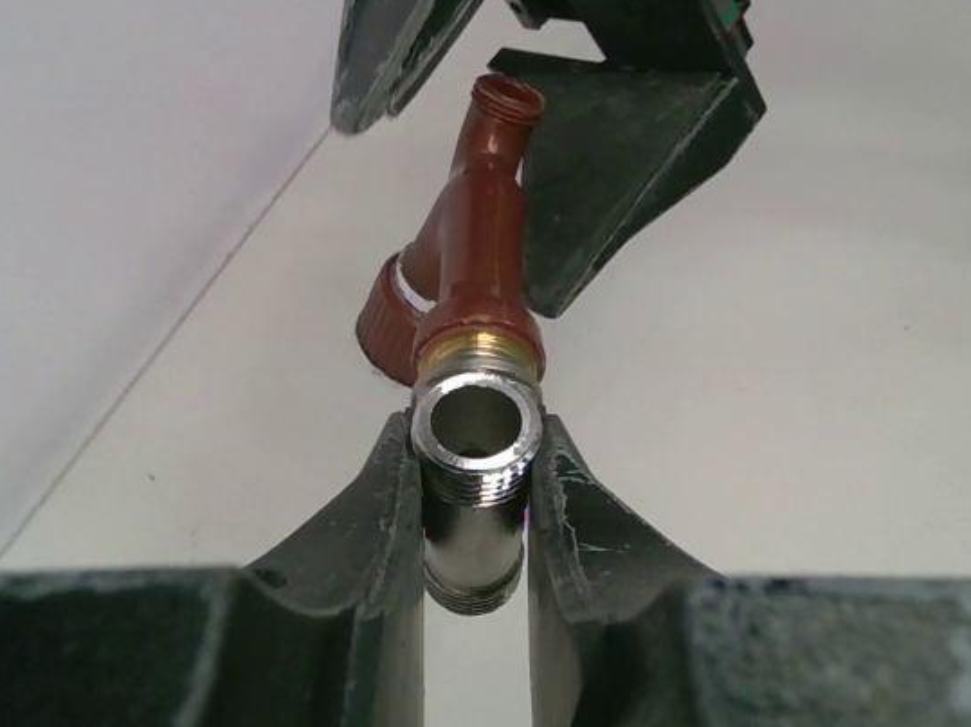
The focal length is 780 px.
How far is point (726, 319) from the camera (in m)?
0.462
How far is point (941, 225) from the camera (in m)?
0.439
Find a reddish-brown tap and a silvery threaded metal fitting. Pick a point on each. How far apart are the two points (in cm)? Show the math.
Reddish-brown tap: at (445, 292), depth ≈ 17.2 cm
Silvery threaded metal fitting: at (478, 411), depth ≈ 13.8 cm
Offset in the image plane ≈ 2.5 cm
Depth offset = 17.2 − 13.8 = 3.4 cm
Total distance = √(offset in the image plane² + depth offset²) = √(2.5² + 3.4²) = 4.2 cm
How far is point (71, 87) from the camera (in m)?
0.618
